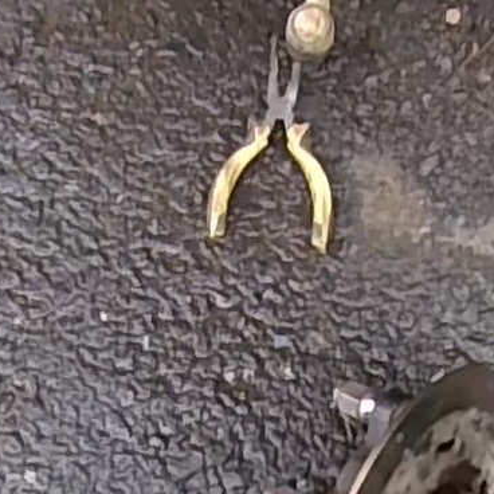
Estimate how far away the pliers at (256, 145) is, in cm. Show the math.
Edges: (272, 38), (325, 252)
Physical span across the view: about 15.6 cm
Apparent span = sqrt((325 - 272)^2 + (252 - 38)^2) = 220 px
Focal length: about 890 px
Depth = focal length * physical span / apparent span = 890 * 15.6 / 220 = 63.1 cm
